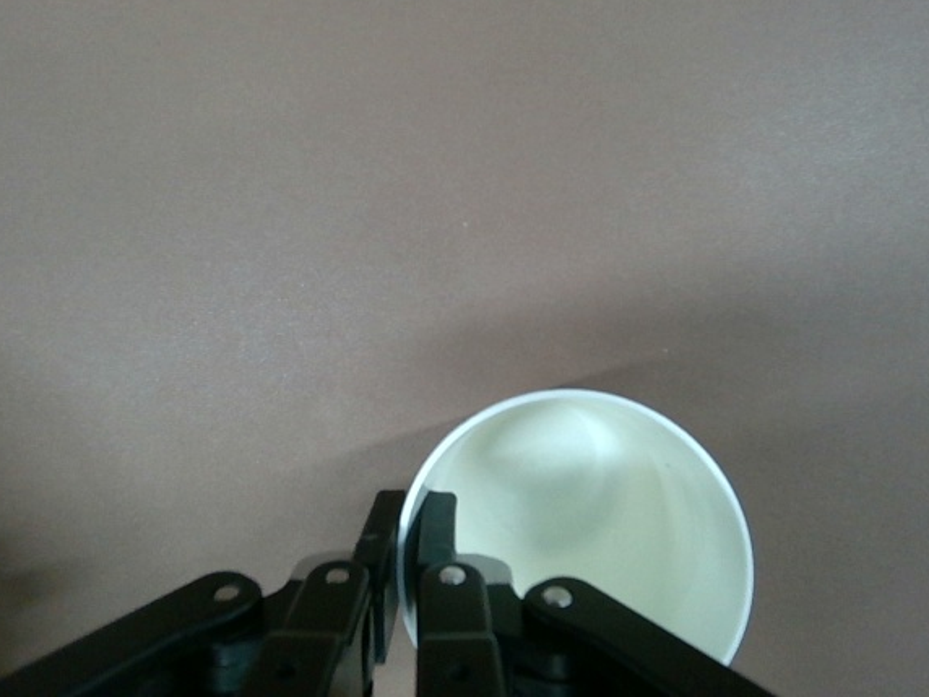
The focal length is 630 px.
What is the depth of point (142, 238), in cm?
22.9
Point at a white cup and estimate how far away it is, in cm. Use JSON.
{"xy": [609, 520], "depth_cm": 20.3}
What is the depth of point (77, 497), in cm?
22.7
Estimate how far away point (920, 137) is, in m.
0.217
